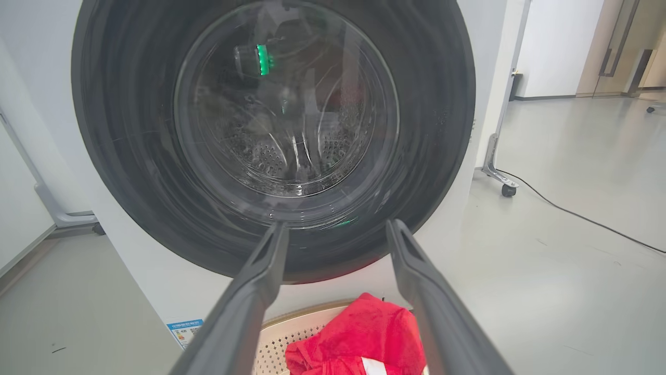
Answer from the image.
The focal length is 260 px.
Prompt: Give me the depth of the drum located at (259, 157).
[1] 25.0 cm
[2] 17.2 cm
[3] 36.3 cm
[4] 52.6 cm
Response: 3

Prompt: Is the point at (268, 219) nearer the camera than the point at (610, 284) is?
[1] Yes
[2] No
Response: 1

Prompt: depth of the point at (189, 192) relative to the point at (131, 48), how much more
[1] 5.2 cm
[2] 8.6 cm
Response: 2

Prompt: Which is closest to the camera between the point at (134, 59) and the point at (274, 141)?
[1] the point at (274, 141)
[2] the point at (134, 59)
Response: 2

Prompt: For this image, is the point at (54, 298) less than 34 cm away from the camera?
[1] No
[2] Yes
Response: 1

